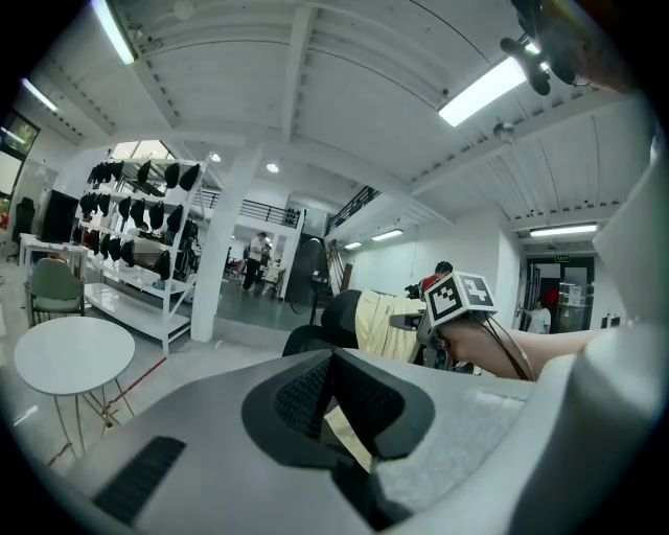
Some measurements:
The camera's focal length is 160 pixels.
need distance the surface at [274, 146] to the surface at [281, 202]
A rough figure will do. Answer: Going straight from the surface at [274, 146] to the surface at [281, 202] covers 499 cm.
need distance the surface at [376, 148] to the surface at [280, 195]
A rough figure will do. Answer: Going straight from the surface at [376, 148] to the surface at [280, 195] covers 559 cm.
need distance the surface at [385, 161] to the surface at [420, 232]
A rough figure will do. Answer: Going straight from the surface at [385, 161] to the surface at [420, 232] covers 205 cm.
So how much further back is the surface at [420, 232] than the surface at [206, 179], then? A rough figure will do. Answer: The surface at [420, 232] sits deeper in the scene than the surface at [206, 179], by 205 cm.
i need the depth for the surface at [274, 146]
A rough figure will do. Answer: The surface at [274, 146] is at a depth of 173 cm.
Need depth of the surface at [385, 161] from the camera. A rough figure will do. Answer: The distance between the lens and the surface at [385, 161] is 192 cm.
